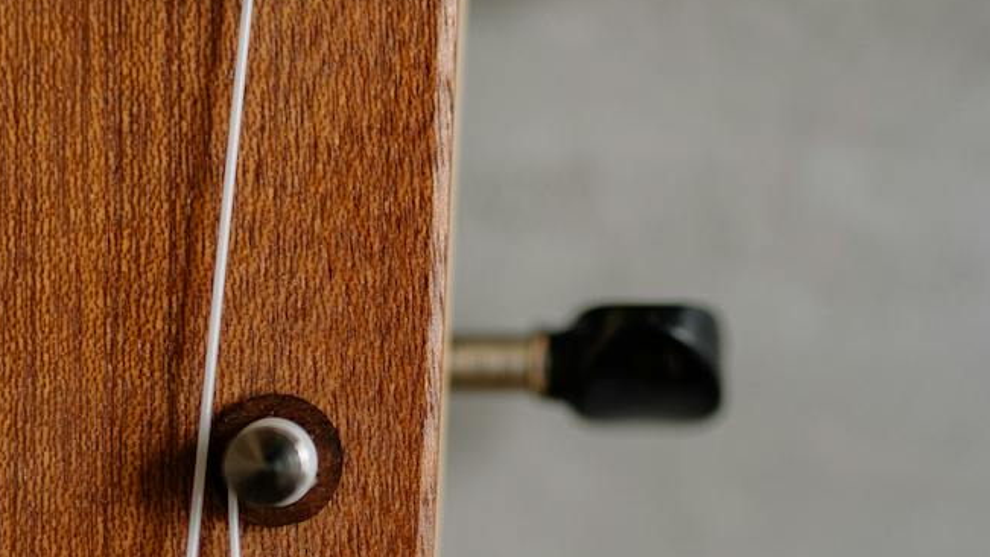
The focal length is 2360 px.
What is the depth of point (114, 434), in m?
0.176
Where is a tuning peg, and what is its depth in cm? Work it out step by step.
Location: (610, 364)
Edges: (452, 364), (724, 364)
Size in pixels = 724 - 452 = 272 px
Actual size ~ 2.2 cm
Depth = focal length * actual size / size in pixels = 2360 * 2.2 / 272 = 19.1 cm
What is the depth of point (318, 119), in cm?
17.5
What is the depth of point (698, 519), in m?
0.216
